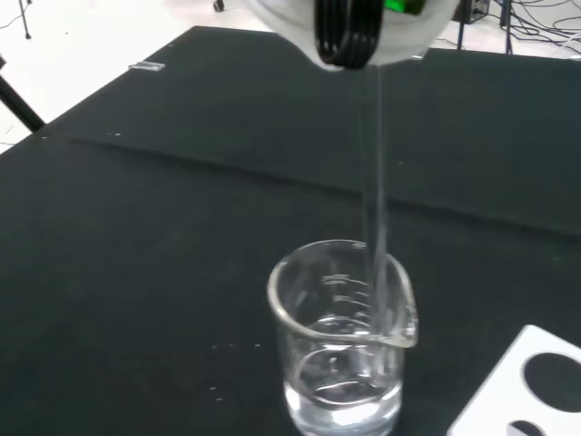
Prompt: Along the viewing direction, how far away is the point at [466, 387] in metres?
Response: Approximately 0.326 m.

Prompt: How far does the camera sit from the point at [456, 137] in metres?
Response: Approximately 0.541 m.

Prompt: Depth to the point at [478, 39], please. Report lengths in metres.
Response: Close to 2.687 m.

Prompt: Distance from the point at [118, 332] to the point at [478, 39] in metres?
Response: Roughly 2.690 m.

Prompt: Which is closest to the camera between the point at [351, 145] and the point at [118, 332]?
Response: The point at [118, 332] is closest.

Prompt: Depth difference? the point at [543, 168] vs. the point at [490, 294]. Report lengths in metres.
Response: Approximately 0.110 m.

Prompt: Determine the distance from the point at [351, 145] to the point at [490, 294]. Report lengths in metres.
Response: Just about 0.218 m.

